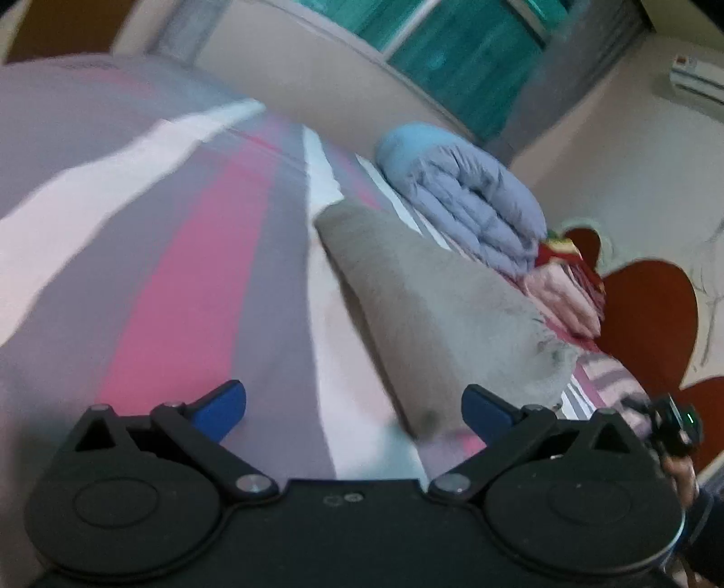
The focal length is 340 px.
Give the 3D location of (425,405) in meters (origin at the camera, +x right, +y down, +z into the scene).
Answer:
(0.035, 0.051, 0.162)

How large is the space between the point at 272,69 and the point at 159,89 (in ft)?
3.41

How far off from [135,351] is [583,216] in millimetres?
1907

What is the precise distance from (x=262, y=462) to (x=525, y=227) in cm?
98.7

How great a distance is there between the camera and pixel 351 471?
0.12m

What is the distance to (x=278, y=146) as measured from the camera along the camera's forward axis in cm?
49.9

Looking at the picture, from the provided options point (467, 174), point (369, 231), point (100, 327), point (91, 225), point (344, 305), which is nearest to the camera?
point (100, 327)

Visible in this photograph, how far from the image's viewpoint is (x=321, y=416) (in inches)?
5.44

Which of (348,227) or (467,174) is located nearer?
(348,227)

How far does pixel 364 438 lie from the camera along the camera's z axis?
143mm

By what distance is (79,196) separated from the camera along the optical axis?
137 mm

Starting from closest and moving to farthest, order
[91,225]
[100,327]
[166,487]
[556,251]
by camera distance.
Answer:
[166,487], [100,327], [91,225], [556,251]

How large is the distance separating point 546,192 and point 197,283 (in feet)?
6.82

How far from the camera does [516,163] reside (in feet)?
5.54

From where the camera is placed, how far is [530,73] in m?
1.34

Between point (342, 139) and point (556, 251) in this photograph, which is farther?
point (342, 139)

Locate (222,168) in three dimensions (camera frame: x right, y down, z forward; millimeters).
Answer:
(-128, -132, 293)

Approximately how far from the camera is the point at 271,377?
0.14 m

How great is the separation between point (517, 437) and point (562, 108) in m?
2.10

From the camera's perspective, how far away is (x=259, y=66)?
1153 mm

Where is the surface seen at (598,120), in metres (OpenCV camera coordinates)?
(1.497, -1.127, 1.428)

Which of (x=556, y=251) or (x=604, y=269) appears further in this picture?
(x=604, y=269)

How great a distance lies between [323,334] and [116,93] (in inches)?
16.04
